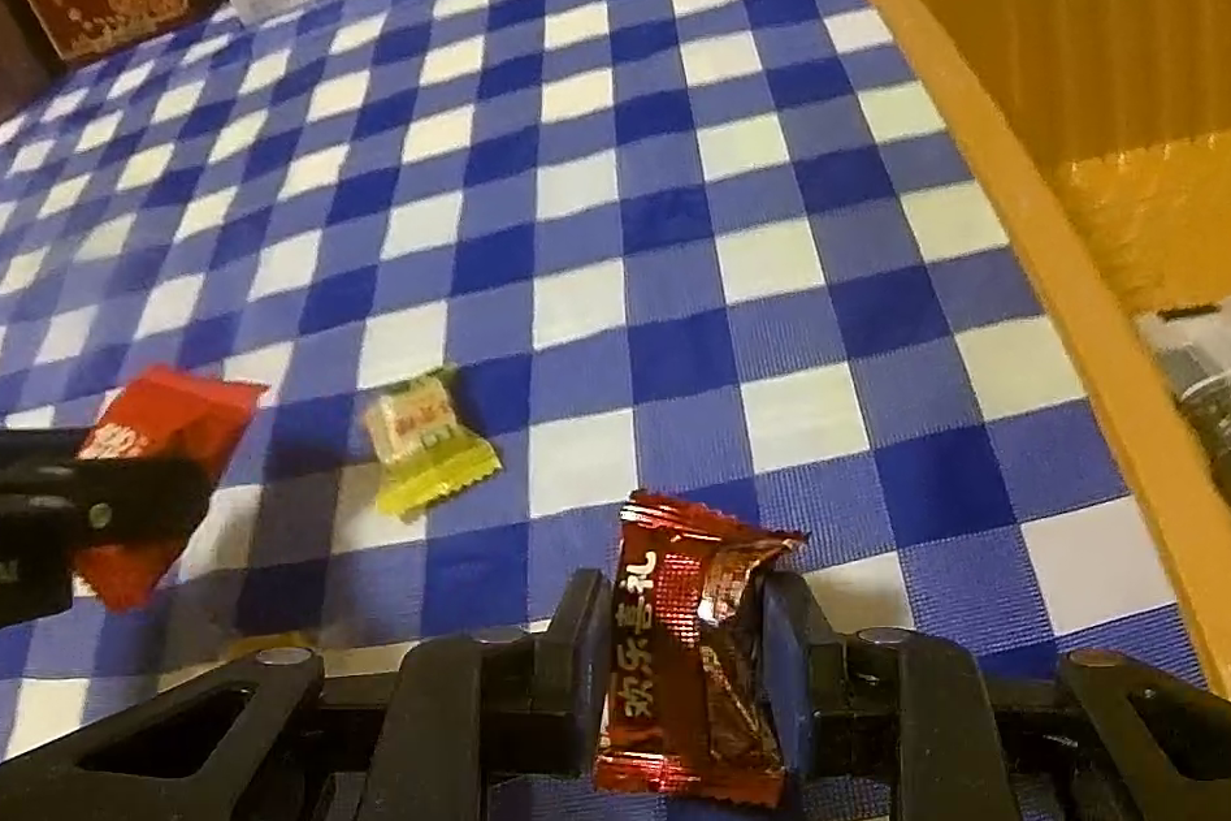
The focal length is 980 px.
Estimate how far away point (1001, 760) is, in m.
0.071
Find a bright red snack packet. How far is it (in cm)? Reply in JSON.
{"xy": [684, 725], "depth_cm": 13.7}
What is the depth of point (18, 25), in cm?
48.9
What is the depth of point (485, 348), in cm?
27.2
